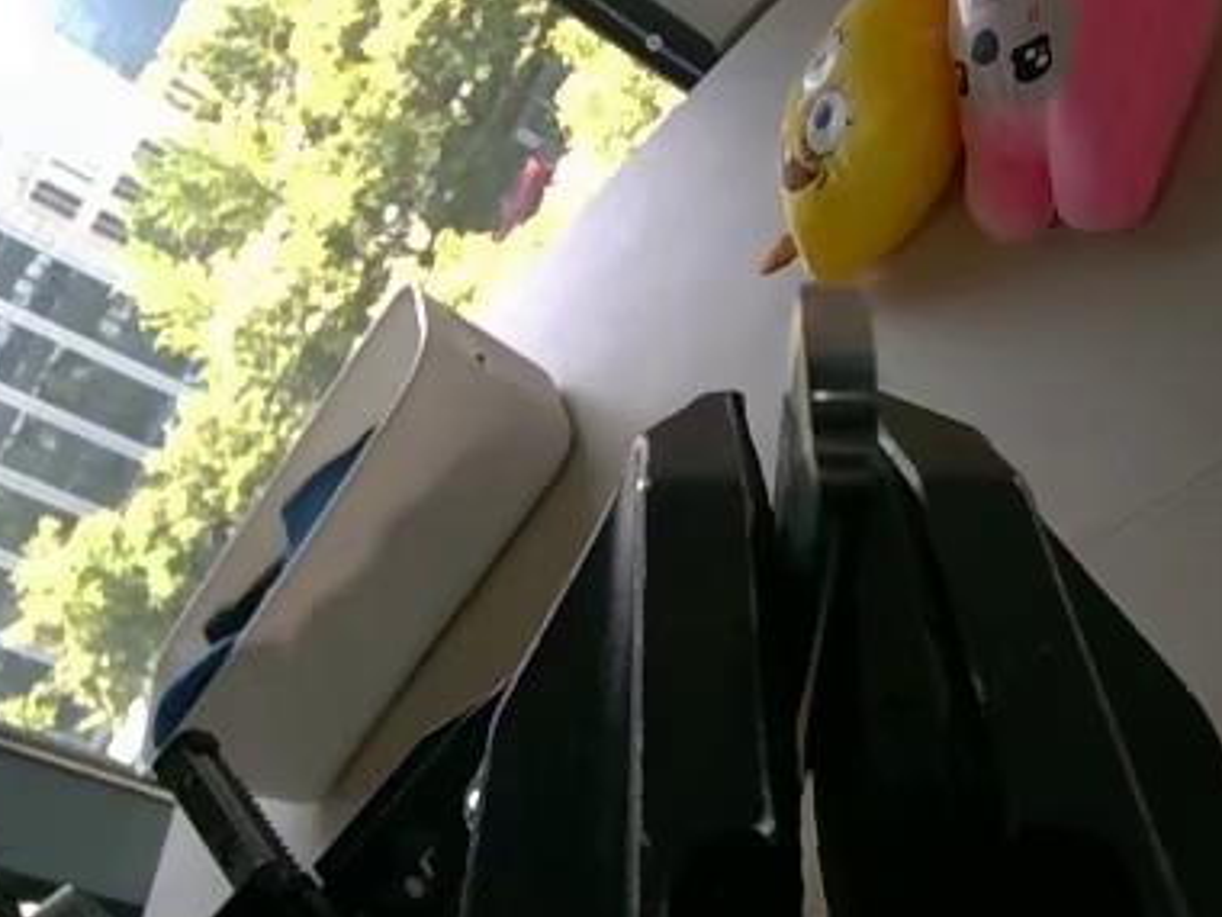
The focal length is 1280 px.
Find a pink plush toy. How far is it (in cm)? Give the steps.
Pixel: (1082, 11)
Endpoints: (961, 77), (1205, 59)
Apparent span = √((1205 - 961)² + (77 - 59)²) = 245 px
Actual span ≈ 6.7 cm
Distance = focal length × actual span / apparent span = 1280 × 6.7 / 245 = 35.0 cm
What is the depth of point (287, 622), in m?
0.57
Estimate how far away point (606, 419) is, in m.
0.59
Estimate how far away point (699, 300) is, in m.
0.57
